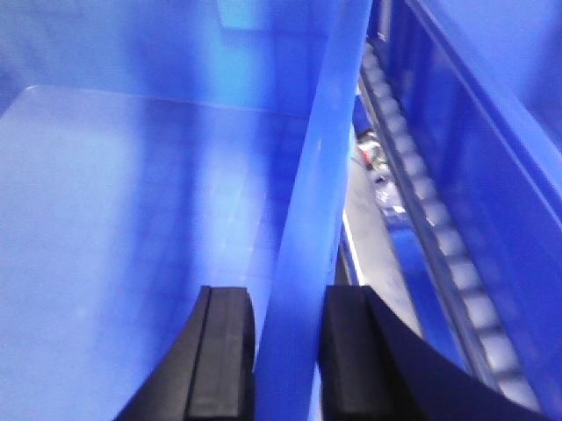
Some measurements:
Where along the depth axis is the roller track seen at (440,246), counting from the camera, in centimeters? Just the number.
41.0
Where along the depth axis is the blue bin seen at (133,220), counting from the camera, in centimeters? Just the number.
33.2
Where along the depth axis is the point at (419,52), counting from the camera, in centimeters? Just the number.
41.4
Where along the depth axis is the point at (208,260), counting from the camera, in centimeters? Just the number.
29.9
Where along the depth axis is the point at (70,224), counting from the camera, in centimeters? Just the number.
32.6
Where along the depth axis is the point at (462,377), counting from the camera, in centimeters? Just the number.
7.3
